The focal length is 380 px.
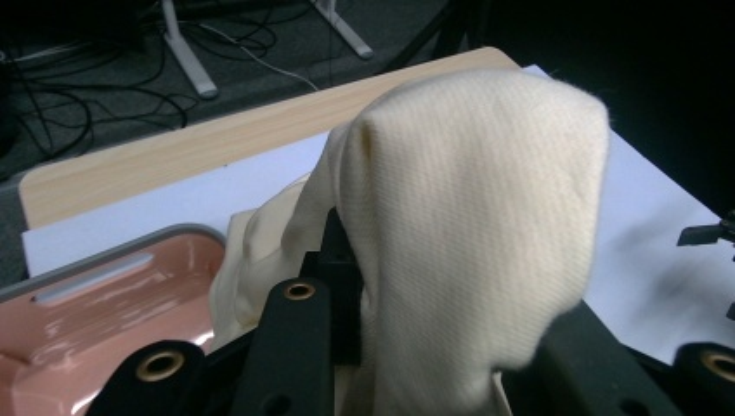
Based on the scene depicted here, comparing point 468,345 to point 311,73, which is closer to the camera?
point 468,345

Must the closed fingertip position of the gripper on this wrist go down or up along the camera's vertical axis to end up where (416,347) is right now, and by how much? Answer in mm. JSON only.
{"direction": "down", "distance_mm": 19}

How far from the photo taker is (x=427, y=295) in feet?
0.225

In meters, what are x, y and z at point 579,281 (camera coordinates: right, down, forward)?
(0.036, 0.012, 0.063)

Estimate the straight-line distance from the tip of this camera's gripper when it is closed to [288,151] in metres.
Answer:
0.393

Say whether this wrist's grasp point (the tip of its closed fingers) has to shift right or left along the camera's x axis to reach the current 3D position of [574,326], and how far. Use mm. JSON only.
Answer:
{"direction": "right", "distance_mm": 26}

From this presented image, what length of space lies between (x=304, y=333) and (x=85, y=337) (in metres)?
0.363

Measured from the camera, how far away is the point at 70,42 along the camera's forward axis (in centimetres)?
143.3

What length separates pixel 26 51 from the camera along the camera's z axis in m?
1.371

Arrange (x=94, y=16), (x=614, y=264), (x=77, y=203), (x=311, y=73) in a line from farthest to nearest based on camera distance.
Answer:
(x=311, y=73)
(x=94, y=16)
(x=614, y=264)
(x=77, y=203)

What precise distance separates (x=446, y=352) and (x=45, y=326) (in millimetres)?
357

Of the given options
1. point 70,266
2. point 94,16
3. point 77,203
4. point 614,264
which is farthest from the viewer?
point 94,16

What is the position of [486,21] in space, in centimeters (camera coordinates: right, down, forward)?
(45.9, -72.1, 144.6)

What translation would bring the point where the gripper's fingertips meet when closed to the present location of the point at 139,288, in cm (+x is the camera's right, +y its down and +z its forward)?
(-20.8, 6.2, 21.1)

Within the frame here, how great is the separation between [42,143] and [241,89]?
667 mm

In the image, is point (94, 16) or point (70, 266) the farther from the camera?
point (94, 16)

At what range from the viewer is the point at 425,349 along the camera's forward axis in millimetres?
70

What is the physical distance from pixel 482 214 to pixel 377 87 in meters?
0.592

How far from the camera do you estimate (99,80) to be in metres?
1.375

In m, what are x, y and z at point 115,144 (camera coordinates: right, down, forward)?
(-0.836, -0.211, 1.237)

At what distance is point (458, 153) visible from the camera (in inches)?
2.65

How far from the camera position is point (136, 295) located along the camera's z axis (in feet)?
1.075

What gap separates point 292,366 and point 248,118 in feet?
1.716

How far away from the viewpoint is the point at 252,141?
0.507 meters

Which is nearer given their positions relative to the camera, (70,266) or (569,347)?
(569,347)

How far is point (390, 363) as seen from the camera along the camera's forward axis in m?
0.075

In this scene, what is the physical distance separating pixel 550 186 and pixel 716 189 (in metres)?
1.045
